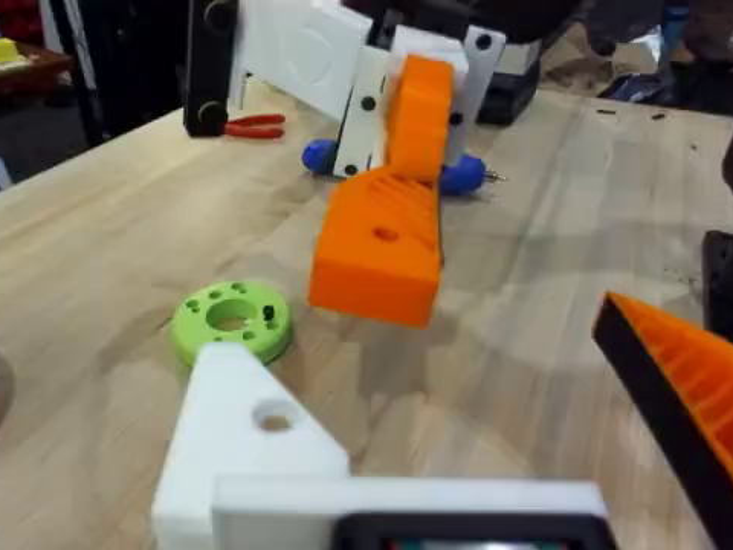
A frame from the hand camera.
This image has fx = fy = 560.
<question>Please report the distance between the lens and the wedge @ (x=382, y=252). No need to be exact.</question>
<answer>That's 0.17 m.</answer>
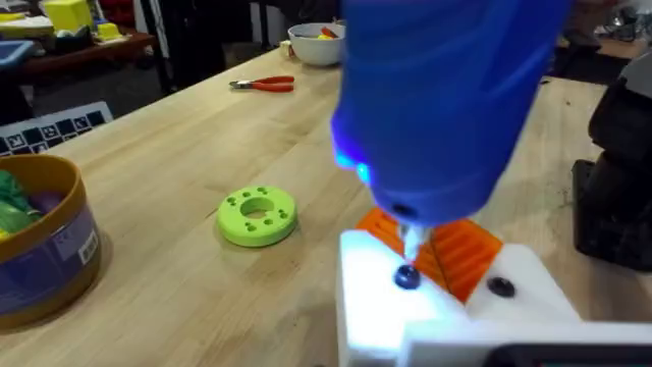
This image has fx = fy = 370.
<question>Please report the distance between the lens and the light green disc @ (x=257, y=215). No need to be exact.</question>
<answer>That's 0.43 m.</answer>
